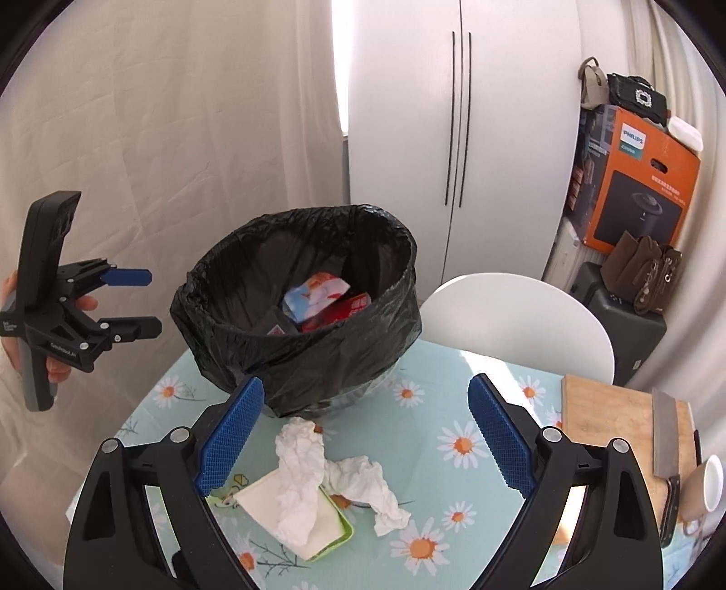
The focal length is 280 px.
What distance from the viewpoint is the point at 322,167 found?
40.36 inches

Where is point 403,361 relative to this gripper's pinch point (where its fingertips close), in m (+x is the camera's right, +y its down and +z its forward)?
(0.058, 0.050, 0.264)

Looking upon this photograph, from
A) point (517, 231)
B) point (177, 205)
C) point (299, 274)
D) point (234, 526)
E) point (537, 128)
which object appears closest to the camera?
point (234, 526)

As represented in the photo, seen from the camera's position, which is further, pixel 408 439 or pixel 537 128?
pixel 537 128

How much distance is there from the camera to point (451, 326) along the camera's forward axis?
46.2 centimetres

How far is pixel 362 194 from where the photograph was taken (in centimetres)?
128.1

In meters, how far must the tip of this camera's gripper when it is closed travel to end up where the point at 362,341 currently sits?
0.08

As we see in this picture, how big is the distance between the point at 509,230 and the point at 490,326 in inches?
33.61

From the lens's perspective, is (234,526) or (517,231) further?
(517,231)

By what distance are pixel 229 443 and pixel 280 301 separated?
34.7 centimetres

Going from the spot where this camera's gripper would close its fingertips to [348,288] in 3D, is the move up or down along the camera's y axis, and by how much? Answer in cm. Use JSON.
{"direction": "up", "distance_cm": 5.4}

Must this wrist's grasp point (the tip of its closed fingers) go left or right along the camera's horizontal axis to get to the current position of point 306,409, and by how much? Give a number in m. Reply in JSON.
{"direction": "left", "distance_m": 0.052}

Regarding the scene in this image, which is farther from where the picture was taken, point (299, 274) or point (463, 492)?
point (299, 274)

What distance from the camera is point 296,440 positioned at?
0.759ft

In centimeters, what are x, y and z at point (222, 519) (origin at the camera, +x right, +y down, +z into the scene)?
(-15.9, 24.7, 21.4)

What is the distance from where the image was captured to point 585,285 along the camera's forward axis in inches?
30.02

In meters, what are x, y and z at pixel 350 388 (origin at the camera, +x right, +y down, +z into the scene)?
(-0.010, 0.074, 0.233)

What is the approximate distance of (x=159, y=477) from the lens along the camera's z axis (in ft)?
0.16

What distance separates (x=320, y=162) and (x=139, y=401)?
1021mm

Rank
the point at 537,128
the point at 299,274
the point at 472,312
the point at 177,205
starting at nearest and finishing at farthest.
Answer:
1. the point at 299,274
2. the point at 472,312
3. the point at 177,205
4. the point at 537,128

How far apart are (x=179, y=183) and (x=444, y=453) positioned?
71.3cm

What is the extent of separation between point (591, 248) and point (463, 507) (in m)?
0.96

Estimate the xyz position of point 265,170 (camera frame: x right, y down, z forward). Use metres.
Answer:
(-0.293, -0.398, 0.743)

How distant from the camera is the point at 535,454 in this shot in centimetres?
6.1

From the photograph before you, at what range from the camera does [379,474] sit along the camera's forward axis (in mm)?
262

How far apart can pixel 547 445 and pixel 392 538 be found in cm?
25.2

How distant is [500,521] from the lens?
0.679 ft
